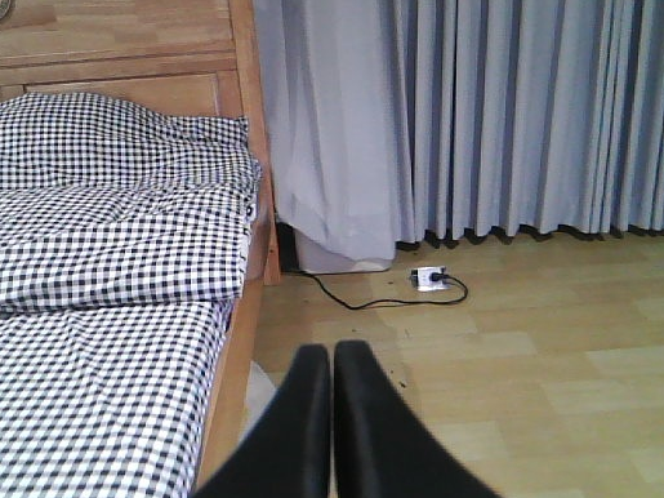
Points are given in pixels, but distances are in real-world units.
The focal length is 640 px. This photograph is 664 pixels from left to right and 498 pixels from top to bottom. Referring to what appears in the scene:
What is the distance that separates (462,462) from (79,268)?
894 mm

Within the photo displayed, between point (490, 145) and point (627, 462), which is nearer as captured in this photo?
point (627, 462)

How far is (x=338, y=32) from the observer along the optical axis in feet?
6.550

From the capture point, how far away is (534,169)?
232.5cm

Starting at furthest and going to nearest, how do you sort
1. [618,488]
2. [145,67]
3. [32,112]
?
[145,67]
[32,112]
[618,488]

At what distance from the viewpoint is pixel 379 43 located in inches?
78.49

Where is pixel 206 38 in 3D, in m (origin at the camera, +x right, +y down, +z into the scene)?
(-0.368, -0.622, 1.871)

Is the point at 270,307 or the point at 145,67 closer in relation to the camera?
the point at 145,67

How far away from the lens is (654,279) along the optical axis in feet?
6.930

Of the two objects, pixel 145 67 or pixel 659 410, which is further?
pixel 145 67

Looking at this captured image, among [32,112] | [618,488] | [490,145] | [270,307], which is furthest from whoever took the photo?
[490,145]

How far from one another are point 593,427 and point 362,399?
5.163 feet

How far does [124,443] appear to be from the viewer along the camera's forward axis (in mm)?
810

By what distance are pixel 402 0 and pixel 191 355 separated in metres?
1.498

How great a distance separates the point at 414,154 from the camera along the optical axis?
2234mm

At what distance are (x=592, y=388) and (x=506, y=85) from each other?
1.078 metres

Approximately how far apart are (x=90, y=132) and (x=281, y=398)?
5.937ft

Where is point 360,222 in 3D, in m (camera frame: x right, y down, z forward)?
(0.096, -0.089, 2.150)

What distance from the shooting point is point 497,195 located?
92.84 inches

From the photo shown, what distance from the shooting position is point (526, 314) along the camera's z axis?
1.958m

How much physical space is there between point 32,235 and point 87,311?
0.216 meters

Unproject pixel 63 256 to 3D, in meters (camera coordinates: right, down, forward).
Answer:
(-0.482, 0.012, 1.156)

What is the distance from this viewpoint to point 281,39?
2011 millimetres
